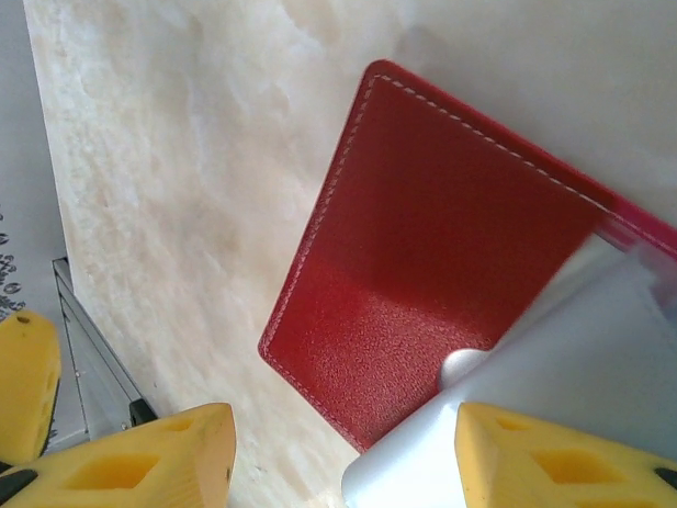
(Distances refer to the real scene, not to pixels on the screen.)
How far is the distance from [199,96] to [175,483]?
14.9 cm

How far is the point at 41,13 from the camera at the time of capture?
0.289 meters

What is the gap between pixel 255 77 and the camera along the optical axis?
145mm

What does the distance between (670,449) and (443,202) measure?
0.061m

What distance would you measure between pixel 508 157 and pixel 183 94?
0.481ft

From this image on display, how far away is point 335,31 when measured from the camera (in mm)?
116

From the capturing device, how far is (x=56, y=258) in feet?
1.528

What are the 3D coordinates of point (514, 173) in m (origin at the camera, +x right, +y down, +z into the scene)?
(0.034, -0.016, 0.084)

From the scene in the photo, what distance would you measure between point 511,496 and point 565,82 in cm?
7.2

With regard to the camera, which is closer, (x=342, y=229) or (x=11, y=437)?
(x=342, y=229)

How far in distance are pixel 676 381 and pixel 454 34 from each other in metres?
0.079

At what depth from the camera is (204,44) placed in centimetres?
16.1

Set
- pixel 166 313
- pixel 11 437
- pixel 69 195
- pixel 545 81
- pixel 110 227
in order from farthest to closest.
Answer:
pixel 69 195, pixel 110 227, pixel 166 313, pixel 11 437, pixel 545 81

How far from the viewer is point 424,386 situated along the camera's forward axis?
0.110 m

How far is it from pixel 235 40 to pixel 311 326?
10.0 cm

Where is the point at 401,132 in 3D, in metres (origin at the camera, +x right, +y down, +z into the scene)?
(0.014, -0.027, 0.097)

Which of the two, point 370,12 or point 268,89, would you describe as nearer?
point 370,12

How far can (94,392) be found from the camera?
0.481m

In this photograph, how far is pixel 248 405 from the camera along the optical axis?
0.698 feet

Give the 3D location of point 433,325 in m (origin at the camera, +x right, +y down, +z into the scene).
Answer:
(0.023, 0.017, 0.104)

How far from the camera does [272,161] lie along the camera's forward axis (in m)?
0.150

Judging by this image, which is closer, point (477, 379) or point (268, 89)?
point (477, 379)

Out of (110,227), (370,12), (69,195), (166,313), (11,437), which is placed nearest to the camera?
(370,12)
